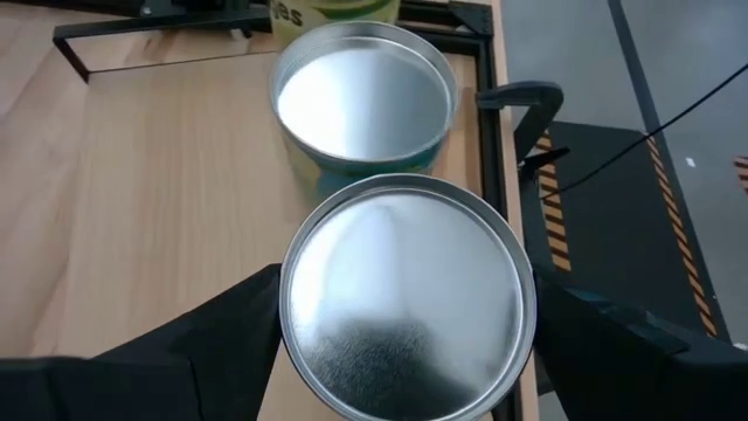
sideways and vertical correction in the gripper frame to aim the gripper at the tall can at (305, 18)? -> 4 centimeters to the left, 8 centimeters up
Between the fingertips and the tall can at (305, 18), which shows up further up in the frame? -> the tall can at (305, 18)
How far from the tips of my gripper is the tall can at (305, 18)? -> about 12 centimeters
